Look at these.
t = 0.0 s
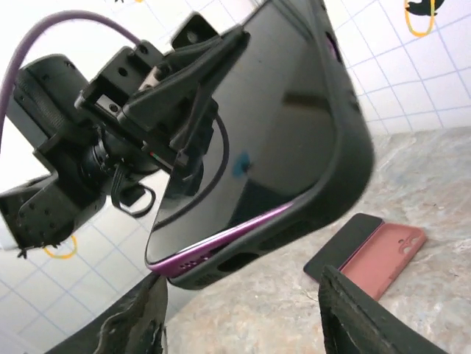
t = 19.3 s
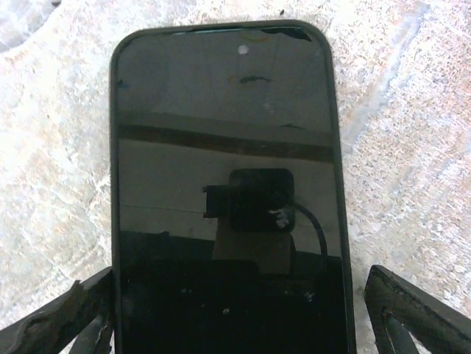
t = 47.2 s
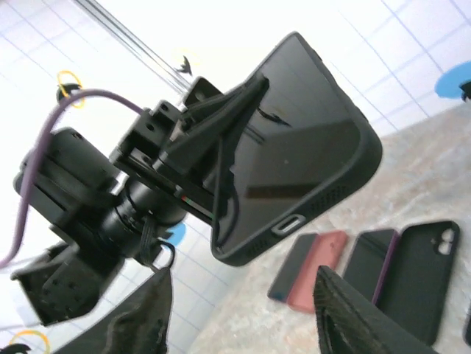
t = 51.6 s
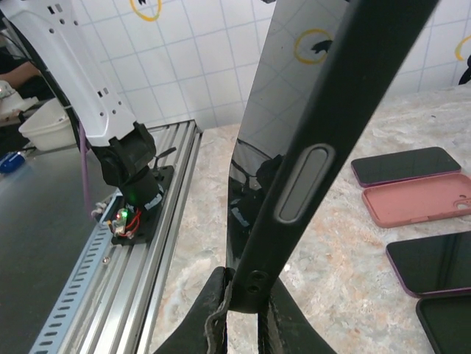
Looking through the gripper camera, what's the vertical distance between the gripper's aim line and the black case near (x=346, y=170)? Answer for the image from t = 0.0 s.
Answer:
52mm up.
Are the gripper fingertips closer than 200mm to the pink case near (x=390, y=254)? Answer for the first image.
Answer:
no
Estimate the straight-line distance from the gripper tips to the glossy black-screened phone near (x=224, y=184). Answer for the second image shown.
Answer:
My estimate: 33mm.
